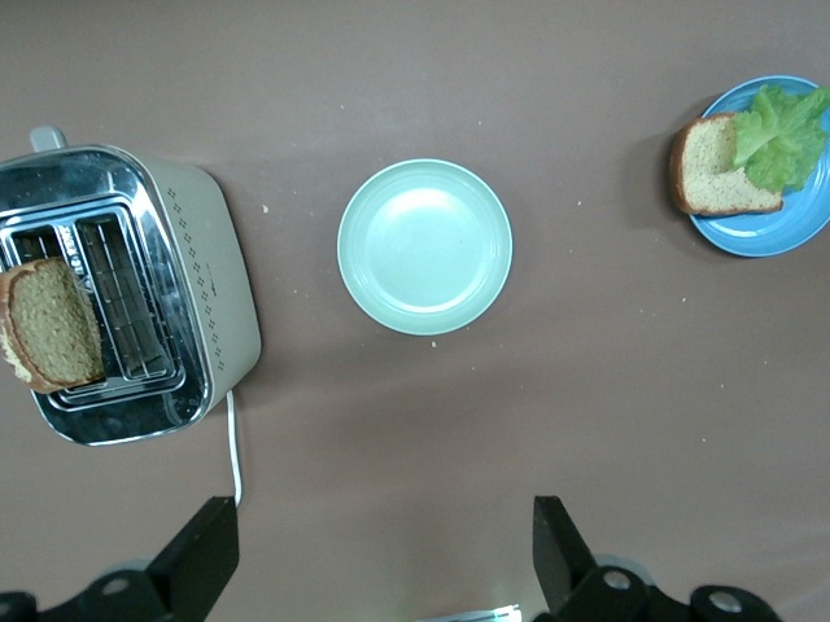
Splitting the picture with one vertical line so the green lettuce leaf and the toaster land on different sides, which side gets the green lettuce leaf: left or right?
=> Right
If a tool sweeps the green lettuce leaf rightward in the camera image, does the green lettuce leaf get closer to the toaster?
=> No
